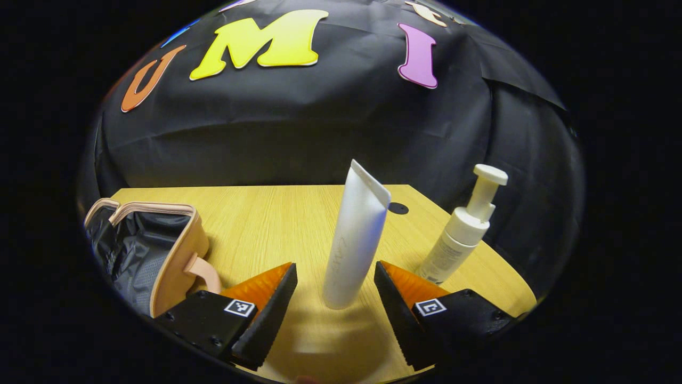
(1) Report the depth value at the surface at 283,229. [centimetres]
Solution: 26.6 centimetres.
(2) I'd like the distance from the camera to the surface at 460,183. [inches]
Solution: 22.2 inches.
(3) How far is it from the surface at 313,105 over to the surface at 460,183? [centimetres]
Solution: 62.4 centimetres.
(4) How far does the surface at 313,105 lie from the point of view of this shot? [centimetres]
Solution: 32.3 centimetres.
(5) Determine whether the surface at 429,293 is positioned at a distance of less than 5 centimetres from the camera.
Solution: Nope.
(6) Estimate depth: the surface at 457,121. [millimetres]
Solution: 420 millimetres.
